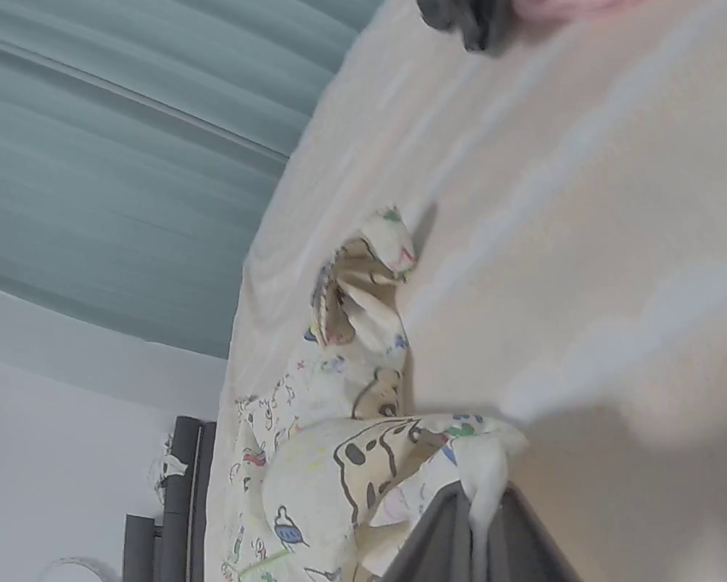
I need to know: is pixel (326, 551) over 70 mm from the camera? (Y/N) Y.
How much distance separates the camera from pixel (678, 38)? Looks like 84 mm.
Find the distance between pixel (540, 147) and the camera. It's roughly 141 mm from the lens.
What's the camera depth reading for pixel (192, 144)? About 1480 mm.
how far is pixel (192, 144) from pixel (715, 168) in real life About 1719 mm.
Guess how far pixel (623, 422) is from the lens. 80 mm from the camera.
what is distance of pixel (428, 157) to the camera Depth: 245 mm.
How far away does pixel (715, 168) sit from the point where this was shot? Around 69 mm.
